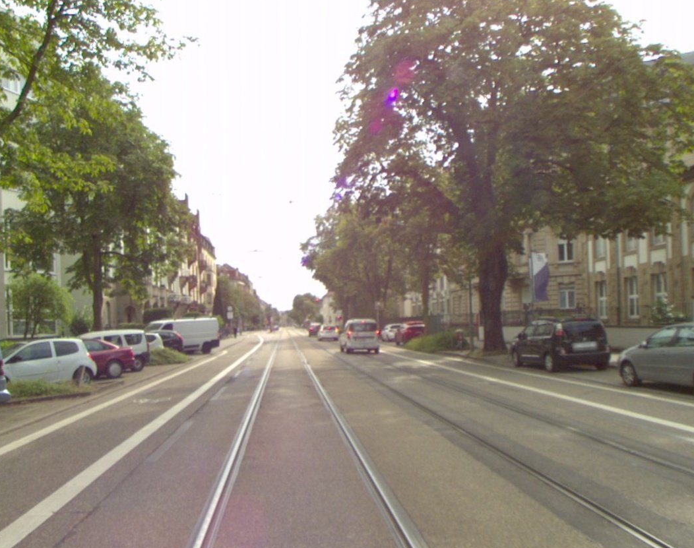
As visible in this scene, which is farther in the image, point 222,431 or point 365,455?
point 222,431

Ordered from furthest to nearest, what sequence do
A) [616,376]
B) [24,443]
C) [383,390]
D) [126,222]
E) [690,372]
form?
[126,222] → [616,376] → [383,390] → [690,372] → [24,443]

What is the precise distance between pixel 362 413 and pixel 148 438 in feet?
13.0

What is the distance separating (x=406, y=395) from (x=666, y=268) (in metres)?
23.7

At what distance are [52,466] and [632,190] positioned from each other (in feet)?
67.1

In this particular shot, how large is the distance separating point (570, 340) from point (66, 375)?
1432cm

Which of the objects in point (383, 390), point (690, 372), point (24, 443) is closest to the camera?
point (24, 443)

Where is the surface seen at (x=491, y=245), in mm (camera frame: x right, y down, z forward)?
(5469, -1043, 25179)

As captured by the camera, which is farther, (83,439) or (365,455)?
(83,439)

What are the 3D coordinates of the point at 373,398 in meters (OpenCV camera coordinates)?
(0.45, 2.71, 12.96)

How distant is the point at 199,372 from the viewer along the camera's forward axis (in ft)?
71.6

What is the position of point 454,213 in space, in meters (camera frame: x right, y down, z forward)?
(4.40, -2.56, 27.76)

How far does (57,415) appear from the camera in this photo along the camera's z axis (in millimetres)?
11218

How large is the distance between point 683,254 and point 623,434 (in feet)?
81.9

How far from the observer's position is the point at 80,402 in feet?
43.4

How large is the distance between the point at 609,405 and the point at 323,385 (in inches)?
268

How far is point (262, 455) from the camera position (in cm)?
742

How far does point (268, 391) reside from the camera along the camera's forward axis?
48.3 ft

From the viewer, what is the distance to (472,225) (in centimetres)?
2505

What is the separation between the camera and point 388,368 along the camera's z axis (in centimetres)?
2135

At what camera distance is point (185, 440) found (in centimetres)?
845

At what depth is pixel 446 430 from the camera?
9.14 m

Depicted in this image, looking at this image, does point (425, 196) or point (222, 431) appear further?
point (425, 196)
